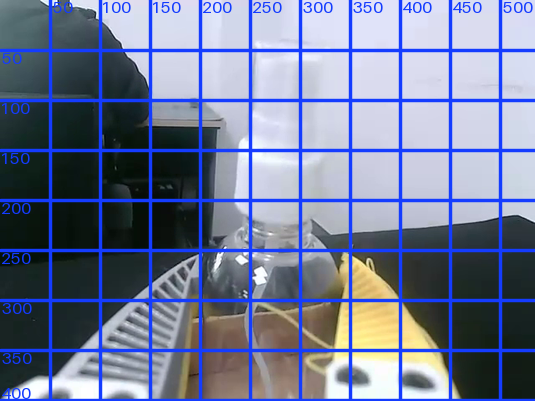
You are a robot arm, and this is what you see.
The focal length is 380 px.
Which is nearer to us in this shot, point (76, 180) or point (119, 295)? Point (119, 295)
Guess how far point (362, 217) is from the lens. 1.148 metres
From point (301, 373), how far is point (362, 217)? 1.078 metres
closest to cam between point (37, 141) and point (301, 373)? Point (301, 373)
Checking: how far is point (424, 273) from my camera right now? 0.535 metres
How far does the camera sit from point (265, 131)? 0.102 metres
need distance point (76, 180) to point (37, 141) 0.088 metres
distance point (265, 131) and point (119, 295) 0.382 metres
